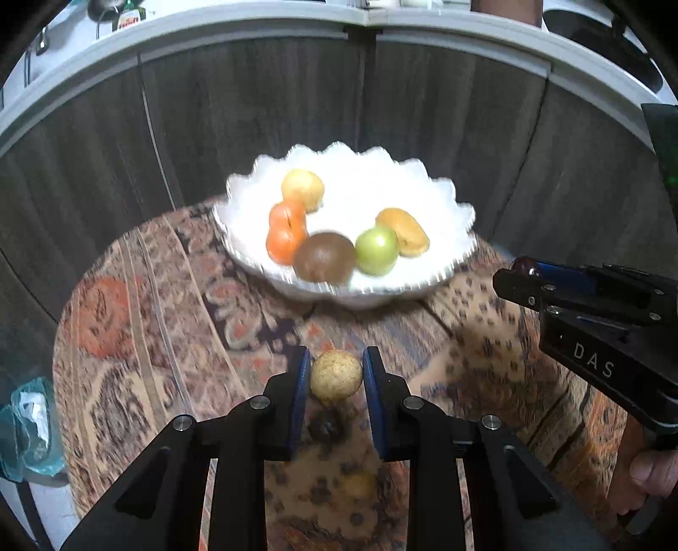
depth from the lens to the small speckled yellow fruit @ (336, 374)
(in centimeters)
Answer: 11.1 centimeters.
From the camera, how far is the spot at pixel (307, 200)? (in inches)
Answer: 12.3 inches.
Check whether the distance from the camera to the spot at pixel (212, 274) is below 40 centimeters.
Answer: Yep.
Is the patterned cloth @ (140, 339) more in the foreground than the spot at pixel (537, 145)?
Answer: Yep.
